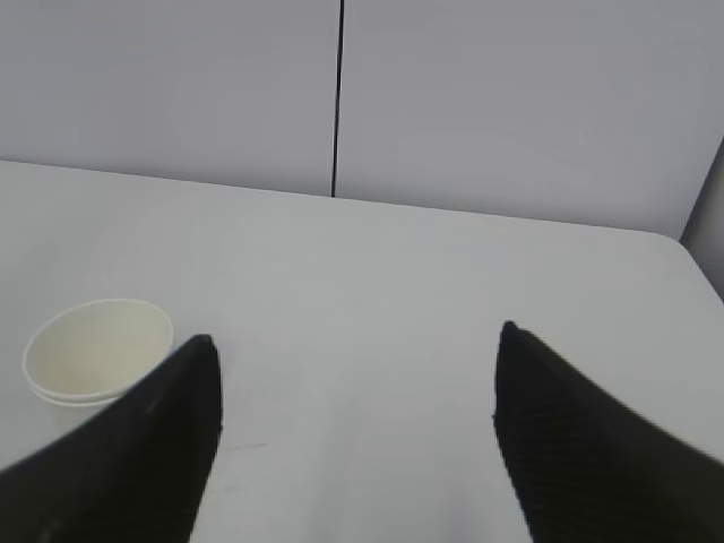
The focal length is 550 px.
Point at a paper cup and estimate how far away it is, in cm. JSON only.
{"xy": [96, 350], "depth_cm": 32.1}
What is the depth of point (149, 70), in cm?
57.2
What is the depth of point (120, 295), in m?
0.453
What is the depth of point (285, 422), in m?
0.363
